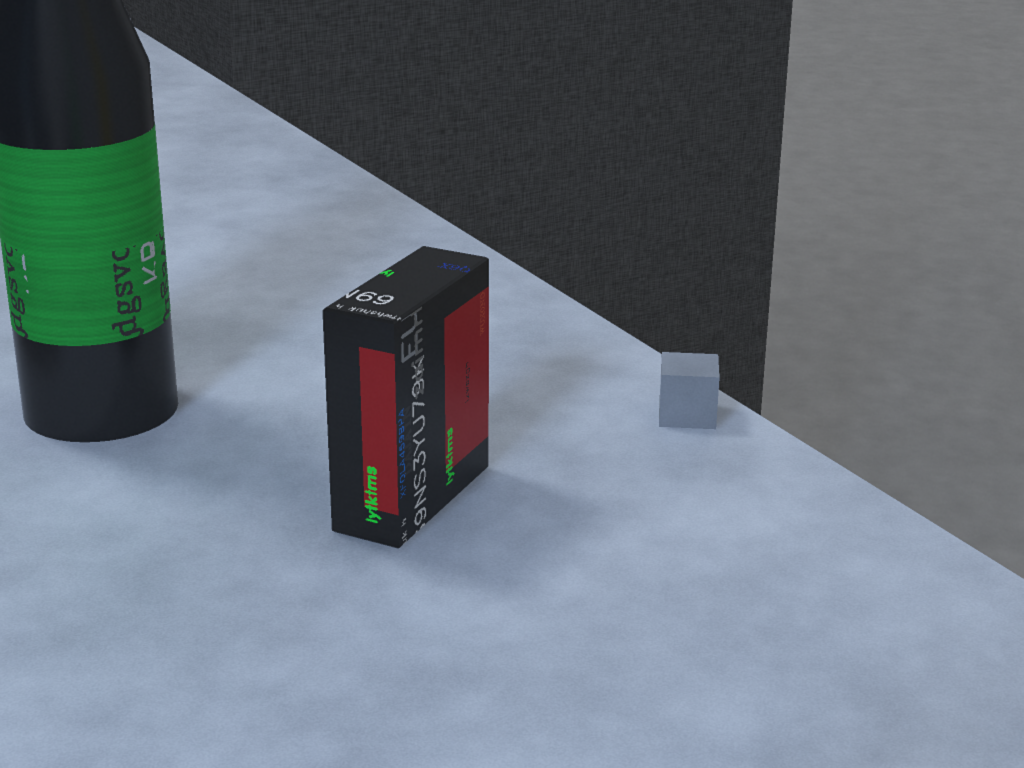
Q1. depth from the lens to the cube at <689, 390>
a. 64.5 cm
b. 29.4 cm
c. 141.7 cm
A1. a

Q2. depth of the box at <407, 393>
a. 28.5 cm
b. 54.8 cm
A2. b

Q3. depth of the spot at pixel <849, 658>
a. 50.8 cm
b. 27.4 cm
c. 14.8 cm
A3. a

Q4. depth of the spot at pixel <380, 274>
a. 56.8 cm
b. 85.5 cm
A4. a

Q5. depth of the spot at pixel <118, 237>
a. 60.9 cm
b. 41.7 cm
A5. a

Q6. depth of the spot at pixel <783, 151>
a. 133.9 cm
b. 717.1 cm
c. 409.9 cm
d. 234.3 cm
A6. c

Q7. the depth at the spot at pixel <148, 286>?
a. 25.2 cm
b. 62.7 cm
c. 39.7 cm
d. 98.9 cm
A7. b

